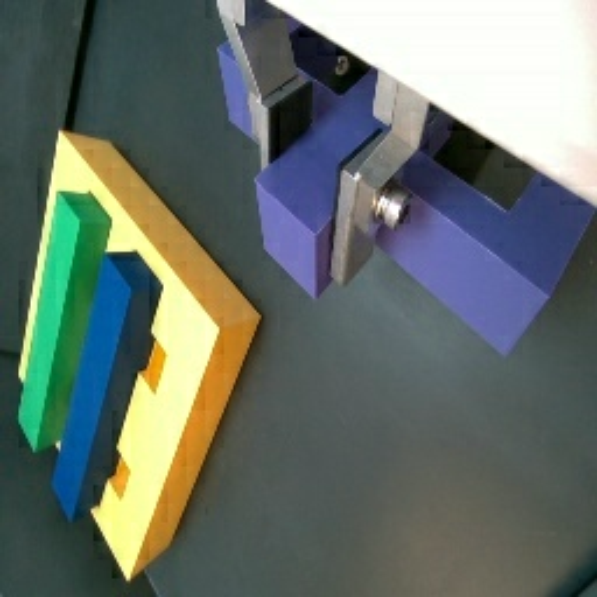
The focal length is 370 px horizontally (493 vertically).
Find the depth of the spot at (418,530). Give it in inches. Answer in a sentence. Along the camera's viewing axis, the spot at (418,530) is 9.8 in out.
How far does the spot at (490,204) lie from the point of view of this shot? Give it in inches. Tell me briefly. The spot at (490,204) sits 5.3 in from the camera.
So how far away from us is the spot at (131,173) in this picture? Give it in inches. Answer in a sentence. From the viewpoint of this photo, the spot at (131,173) is 13.9 in away.
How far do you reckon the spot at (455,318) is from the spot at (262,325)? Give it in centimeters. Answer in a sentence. distance from the spot at (455,318) to the spot at (262,325) is roughly 14.8 cm
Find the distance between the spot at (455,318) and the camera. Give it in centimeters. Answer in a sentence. The spot at (455,318) has a depth from the camera of 22.5 cm.
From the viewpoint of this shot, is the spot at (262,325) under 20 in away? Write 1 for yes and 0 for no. 1
